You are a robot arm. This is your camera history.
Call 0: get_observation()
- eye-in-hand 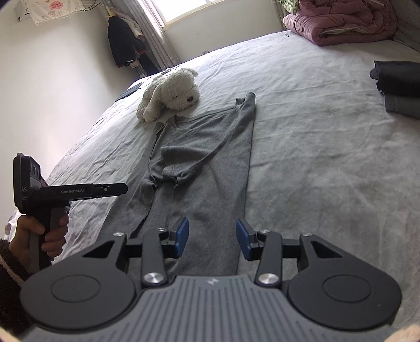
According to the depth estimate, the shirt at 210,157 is 32.6 centimeters from the camera.
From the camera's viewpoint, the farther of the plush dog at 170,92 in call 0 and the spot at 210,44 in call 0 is the spot at 210,44 in call 0.
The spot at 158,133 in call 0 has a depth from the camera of 48.5 centimeters.
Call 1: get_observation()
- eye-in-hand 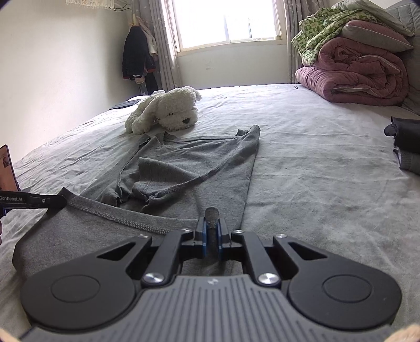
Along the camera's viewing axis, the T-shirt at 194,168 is 29.7 centimeters out.
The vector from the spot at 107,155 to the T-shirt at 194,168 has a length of 28.1 centimeters.
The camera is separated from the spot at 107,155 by 44.3 centimeters.
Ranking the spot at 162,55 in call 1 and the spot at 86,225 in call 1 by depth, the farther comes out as the spot at 162,55 in call 1.
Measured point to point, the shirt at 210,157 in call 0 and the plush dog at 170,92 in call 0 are 32.8 centimeters apart.
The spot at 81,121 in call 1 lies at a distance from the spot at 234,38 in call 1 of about 209.9 centimeters.
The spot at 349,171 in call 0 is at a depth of 20.5 centimeters.
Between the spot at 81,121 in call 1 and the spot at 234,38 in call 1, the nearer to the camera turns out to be the spot at 81,121 in call 1.
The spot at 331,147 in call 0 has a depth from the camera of 24.4 centimeters.
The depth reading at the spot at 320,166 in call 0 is 23.0 centimeters.
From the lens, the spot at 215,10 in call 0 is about 171.9 centimeters away.
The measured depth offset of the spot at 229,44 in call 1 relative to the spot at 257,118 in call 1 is 150.9 centimeters.
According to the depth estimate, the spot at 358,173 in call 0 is 19.5 centimeters from the camera.
